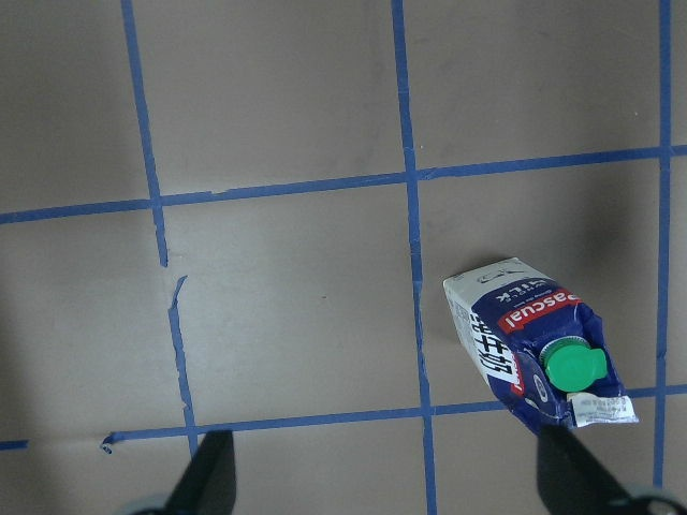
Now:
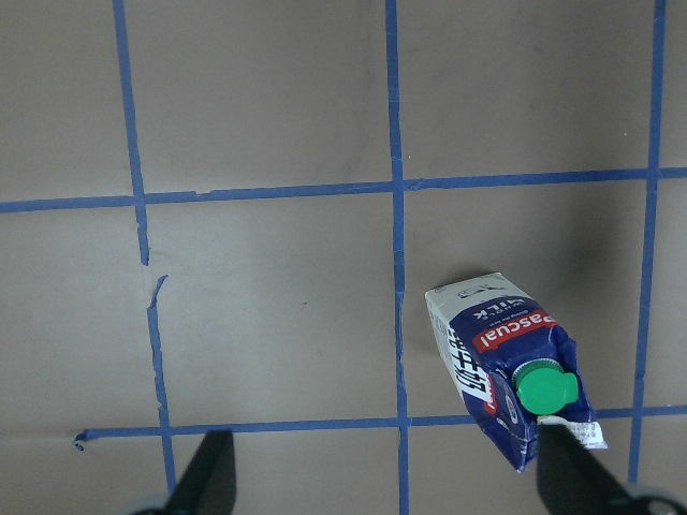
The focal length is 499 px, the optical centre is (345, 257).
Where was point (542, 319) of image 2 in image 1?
[566, 297]
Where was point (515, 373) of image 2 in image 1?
[543, 352]
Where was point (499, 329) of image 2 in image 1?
[524, 310]
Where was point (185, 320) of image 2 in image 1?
[206, 319]
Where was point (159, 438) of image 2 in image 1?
[185, 438]
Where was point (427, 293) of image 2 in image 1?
[445, 281]
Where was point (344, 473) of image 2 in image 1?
[370, 465]
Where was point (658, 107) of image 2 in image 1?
[667, 85]
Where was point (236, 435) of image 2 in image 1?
[258, 432]
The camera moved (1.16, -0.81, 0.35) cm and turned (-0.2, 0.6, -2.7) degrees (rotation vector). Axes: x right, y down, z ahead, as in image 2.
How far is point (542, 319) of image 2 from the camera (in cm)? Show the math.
In image 1: (566, 297)
Lens distortion: small
Without the rotation = (566, 297) rotated by (0.2, -0.6, 2.7) degrees = (558, 305)
Parallax in x = 558 − 542 = 16 px
Pixels from centre = 558 − 345 = 213 px
Depth = (focal length × move right − pixels from centre × move ahead) / parallax = (499 × 1.16 − 213 × 0.35) / 16 = (578.84 − 74.55) / 16 = 504.29 / 16 = 31.5 cm
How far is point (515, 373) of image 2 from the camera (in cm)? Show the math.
In image 1: (543, 352)
Lens distortion: small
Without the rotation = (543, 352) rotated by (0.2, -0.6, 2.7) degrees = (532, 359)
Parallax in x = 532 − 515 = 17 px
Pixels from centre = 532 − 345 = 187 px
Depth = (focal length × move right − pixels from centre × move ahead) / parallax = (499 × 1.16 − 187 × 0.35) / 17 = (578.84 − 65.45) / 17 = 513.39 / 17 = 30.2 cm
